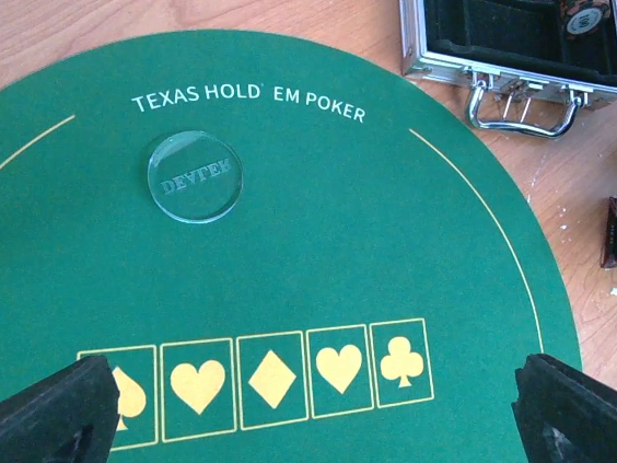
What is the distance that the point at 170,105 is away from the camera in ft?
0.936

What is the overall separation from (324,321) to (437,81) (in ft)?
0.709

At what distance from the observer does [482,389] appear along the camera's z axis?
1.013 feet

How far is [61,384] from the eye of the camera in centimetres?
7.8

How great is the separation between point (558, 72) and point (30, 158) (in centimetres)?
39.1

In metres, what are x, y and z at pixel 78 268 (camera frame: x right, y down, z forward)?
(-0.136, 0.022, 0.252)

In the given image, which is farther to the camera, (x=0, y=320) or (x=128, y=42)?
(x=128, y=42)

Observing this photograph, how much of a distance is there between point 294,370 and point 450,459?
0.126 metres

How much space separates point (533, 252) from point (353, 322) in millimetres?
166

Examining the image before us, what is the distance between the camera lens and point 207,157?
0.932ft

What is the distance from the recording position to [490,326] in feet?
1.050

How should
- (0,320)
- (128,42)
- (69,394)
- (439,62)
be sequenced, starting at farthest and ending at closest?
(439,62) > (128,42) > (0,320) > (69,394)

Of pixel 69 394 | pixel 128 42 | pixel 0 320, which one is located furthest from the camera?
pixel 128 42

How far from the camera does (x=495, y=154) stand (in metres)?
0.355

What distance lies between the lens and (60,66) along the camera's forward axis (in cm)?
27.1

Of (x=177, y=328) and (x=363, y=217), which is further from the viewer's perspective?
(x=363, y=217)

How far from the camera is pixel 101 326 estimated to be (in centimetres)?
25.0

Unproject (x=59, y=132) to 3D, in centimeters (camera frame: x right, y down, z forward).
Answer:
(-15.5, -6.1, 26.3)

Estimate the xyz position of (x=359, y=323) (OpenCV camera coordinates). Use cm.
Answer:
(3.5, 6.3, 29.3)

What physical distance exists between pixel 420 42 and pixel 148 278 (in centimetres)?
25.5

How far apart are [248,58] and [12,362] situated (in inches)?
9.55

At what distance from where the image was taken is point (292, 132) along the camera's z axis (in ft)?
1.003

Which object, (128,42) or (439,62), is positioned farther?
(439,62)
